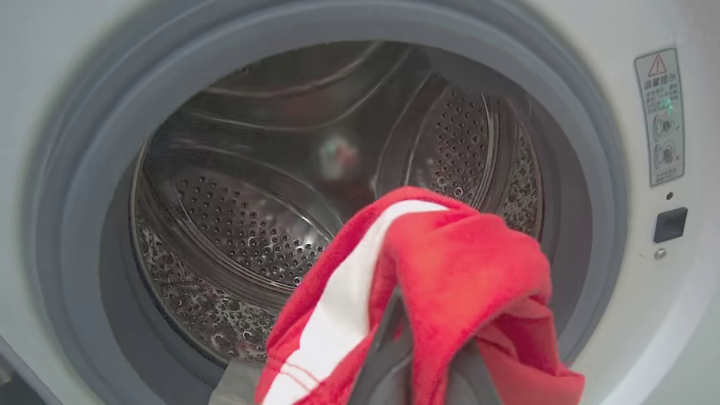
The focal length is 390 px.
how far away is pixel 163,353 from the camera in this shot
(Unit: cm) Roughly 25.0 cm.
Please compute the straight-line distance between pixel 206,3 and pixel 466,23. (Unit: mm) Estimated: 104 mm.
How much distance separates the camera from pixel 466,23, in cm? Maybe 17.1 cm.
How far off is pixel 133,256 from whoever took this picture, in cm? About 25.8 cm.
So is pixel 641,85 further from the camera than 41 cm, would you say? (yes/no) No.
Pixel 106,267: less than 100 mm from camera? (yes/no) No.
